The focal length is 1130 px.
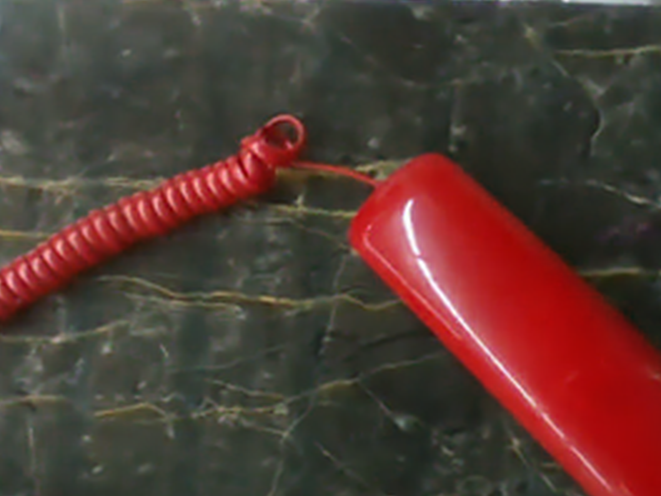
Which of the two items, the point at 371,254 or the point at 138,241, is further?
the point at 138,241

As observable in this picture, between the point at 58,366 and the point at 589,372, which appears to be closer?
the point at 589,372

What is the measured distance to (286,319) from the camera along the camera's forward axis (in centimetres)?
39.9

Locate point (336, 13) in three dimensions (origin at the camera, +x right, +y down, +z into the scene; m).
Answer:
(0.003, -0.085, 0.415)

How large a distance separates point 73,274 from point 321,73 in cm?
11.2

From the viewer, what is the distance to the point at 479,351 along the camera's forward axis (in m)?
0.361

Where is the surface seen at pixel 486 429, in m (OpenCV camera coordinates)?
(0.055, 0.063, 0.389)

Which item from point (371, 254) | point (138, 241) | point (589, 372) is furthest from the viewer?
point (138, 241)

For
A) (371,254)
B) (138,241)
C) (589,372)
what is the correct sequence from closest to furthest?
(589,372), (371,254), (138,241)

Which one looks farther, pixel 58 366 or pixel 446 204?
pixel 58 366

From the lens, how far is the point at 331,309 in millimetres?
399

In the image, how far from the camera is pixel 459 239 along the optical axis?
0.368 metres

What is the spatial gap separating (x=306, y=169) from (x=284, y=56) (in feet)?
0.139

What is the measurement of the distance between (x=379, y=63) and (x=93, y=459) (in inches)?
6.77

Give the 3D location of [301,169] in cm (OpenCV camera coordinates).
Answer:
(-1.0, -2.8, 40.7)

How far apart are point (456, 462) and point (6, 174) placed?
189mm

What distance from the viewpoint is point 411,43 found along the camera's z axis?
41.2cm

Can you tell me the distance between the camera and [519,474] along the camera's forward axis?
1.266ft

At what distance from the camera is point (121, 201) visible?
0.396 metres

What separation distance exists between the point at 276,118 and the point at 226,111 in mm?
25

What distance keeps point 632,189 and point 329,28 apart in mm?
124

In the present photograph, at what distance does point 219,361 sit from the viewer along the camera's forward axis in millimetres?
398

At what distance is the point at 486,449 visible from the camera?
1.273 feet
